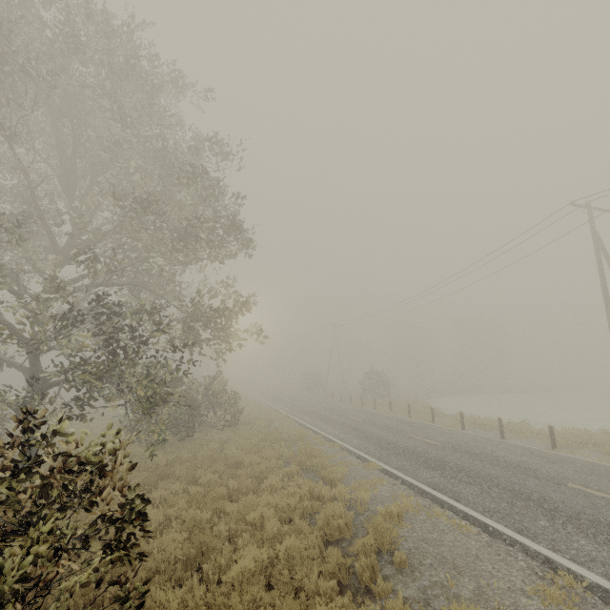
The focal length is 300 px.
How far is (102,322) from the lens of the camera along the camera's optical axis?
29.5ft

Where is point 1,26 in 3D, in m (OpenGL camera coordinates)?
(-8.23, 7.56, -8.27)

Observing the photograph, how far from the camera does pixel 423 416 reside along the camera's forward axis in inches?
898

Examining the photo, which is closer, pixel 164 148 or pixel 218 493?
pixel 218 493

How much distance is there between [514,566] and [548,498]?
3.27m

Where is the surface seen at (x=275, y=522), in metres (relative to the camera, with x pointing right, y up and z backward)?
(-0.66, -4.95, -6.93)

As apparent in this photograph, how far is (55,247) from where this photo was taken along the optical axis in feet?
41.3

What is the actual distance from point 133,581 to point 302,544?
2887 mm

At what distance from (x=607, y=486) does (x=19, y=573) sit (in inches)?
498

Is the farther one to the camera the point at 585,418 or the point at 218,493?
the point at 585,418

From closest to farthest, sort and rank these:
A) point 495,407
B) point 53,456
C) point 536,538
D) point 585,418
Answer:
point 53,456 < point 536,538 < point 585,418 < point 495,407

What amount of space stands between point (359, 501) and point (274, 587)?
10.7 feet

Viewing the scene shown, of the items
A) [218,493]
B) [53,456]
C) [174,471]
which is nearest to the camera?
[53,456]

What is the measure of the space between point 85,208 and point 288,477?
41.6 feet

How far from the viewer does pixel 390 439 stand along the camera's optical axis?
48.1ft

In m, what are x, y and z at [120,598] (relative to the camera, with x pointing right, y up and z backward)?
(-2.37, -3.76, -3.92)

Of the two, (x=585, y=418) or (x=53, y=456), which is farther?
(x=585, y=418)

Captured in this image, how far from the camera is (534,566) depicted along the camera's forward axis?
5.55 metres

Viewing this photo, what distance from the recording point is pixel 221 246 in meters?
12.7

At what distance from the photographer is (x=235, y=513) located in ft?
23.9

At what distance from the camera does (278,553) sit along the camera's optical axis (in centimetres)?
561
